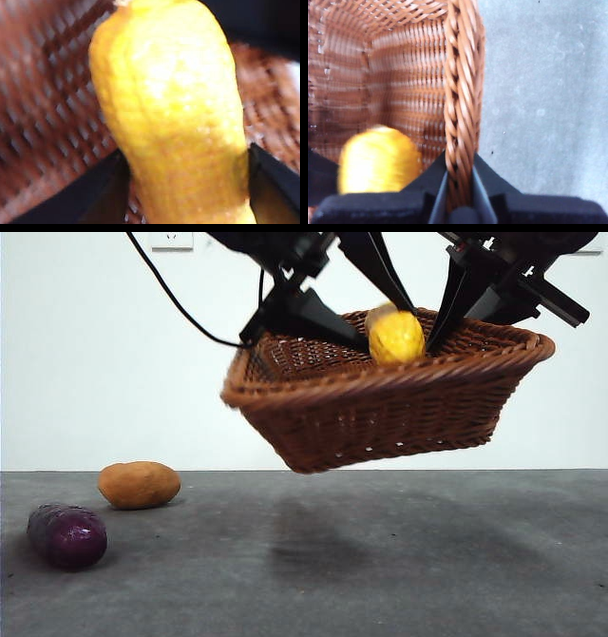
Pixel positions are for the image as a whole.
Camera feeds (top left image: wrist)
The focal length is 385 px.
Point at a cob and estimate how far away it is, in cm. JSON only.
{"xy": [173, 130], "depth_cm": 14.6}
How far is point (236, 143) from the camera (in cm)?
16.0
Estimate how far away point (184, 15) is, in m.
0.148
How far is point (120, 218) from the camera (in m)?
0.162
